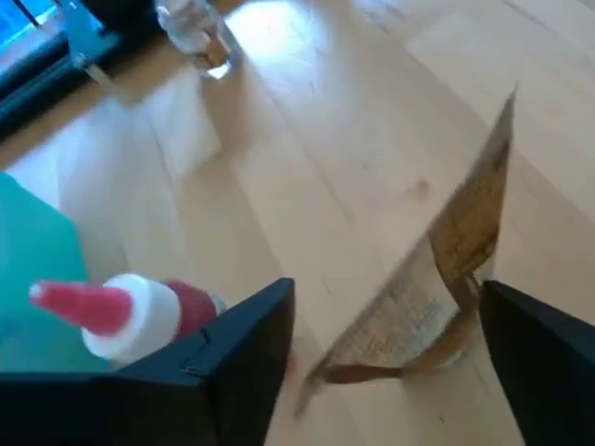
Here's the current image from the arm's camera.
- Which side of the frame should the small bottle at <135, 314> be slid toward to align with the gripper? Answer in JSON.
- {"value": "right"}
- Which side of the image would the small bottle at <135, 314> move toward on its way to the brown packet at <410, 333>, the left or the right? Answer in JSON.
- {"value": "right"}
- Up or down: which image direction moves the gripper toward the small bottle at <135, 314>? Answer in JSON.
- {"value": "down"}
